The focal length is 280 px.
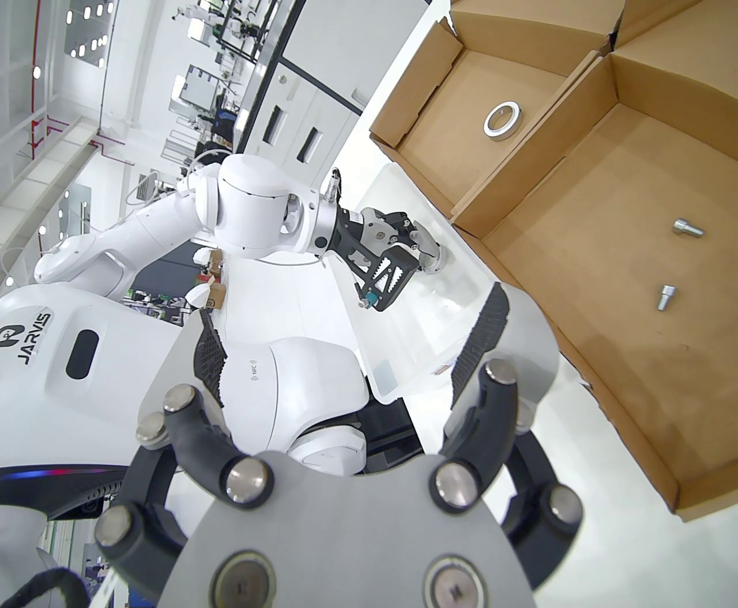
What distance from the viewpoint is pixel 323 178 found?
3.521 ft

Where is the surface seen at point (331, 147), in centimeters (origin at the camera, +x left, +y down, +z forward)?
(8.9, -51.8, 98.5)

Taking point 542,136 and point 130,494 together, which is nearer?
point 130,494

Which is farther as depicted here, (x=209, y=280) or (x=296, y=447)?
(x=209, y=280)

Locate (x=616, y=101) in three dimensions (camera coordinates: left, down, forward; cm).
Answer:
(-27.9, -20.3, 26.3)

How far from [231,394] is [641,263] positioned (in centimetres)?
52.5

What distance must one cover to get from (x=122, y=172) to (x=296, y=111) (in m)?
7.209

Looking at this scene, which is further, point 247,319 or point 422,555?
point 247,319

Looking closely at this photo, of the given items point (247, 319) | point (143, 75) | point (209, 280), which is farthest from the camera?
point (143, 75)

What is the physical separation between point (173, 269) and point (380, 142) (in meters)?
4.713

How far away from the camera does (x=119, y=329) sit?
0.375m

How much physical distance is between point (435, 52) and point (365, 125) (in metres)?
0.262

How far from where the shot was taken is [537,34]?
0.999ft

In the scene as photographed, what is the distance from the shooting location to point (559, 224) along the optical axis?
298 mm

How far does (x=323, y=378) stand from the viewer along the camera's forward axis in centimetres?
50.4

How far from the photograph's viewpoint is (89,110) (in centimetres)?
533.1

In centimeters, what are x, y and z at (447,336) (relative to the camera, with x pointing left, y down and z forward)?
(-12.8, 6.3, 38.9)

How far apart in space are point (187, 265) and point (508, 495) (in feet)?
16.818

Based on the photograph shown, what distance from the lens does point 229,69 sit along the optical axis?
510.6 centimetres

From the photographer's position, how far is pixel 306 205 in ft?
1.008

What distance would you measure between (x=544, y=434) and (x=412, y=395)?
184 millimetres

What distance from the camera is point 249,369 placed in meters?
0.462

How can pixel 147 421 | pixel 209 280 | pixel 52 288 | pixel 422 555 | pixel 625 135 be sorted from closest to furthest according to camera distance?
pixel 422 555 → pixel 147 421 → pixel 625 135 → pixel 52 288 → pixel 209 280
